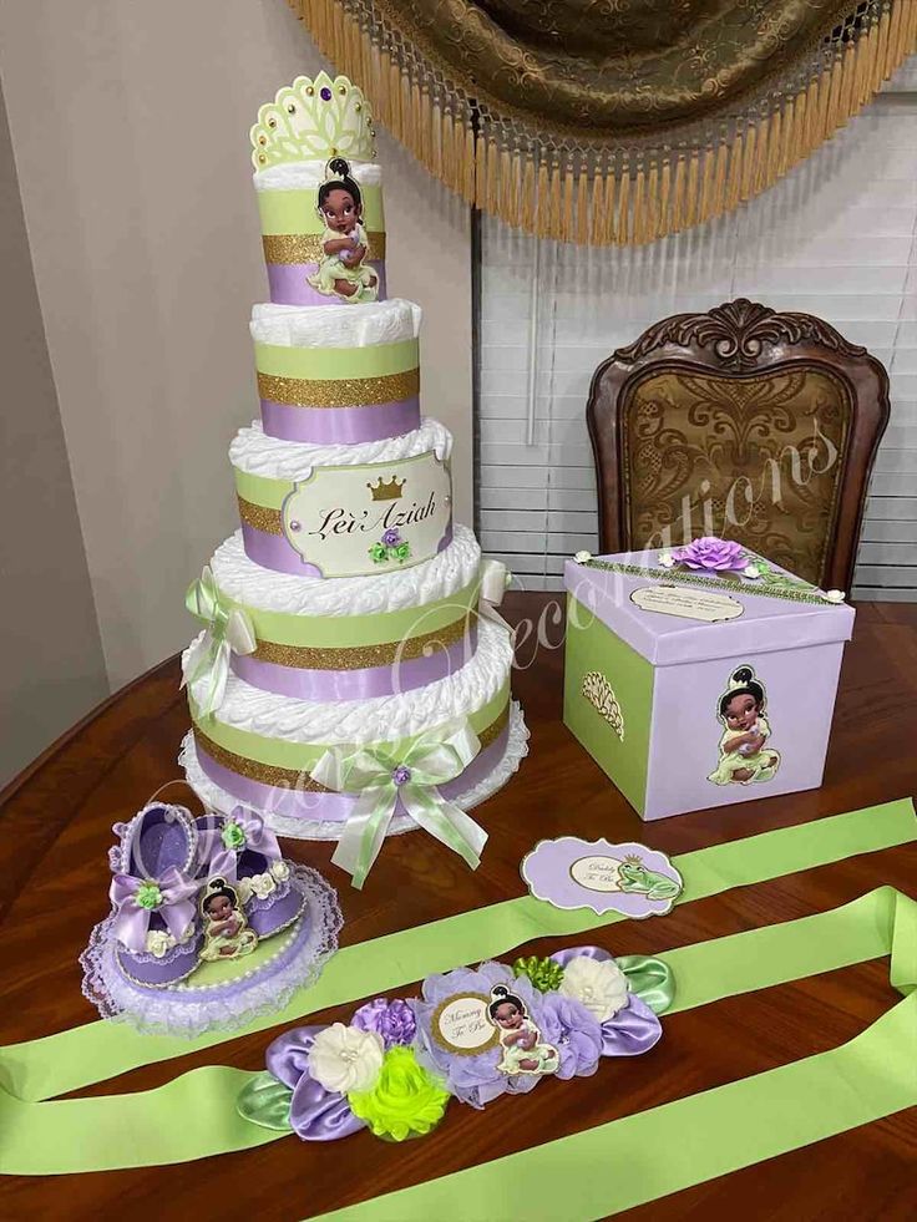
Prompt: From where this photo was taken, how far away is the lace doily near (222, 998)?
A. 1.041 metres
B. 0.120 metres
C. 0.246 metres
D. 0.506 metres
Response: A.

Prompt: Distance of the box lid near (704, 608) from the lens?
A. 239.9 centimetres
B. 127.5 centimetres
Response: B.

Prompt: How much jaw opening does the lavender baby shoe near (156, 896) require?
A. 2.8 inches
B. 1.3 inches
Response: A.

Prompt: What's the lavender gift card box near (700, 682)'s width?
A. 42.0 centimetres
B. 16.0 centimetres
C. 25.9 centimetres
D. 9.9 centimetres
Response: C.

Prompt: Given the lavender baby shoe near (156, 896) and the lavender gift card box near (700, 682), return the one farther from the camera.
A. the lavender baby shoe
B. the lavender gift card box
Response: B.

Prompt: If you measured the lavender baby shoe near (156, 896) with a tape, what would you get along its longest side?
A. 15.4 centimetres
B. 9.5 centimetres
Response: A.

